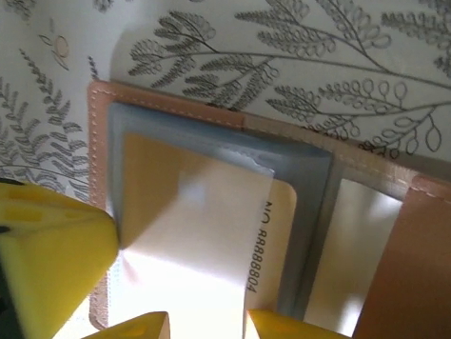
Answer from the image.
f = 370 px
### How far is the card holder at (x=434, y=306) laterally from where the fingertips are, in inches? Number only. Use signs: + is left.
-1.9

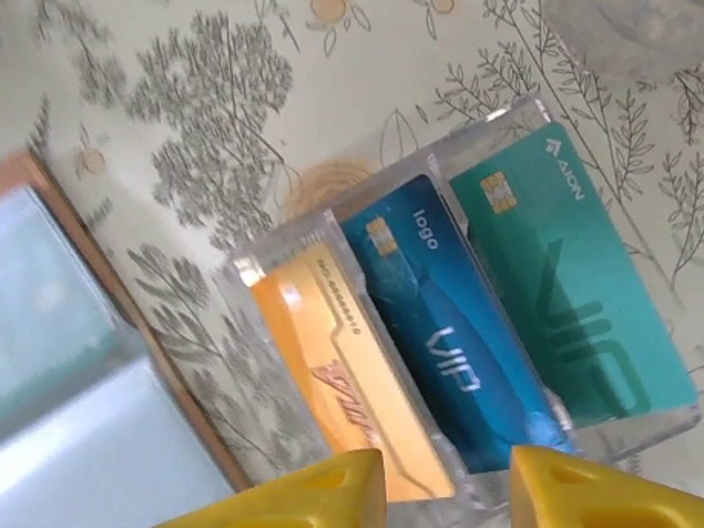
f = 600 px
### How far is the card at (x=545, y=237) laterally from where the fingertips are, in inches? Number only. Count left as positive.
-1.1

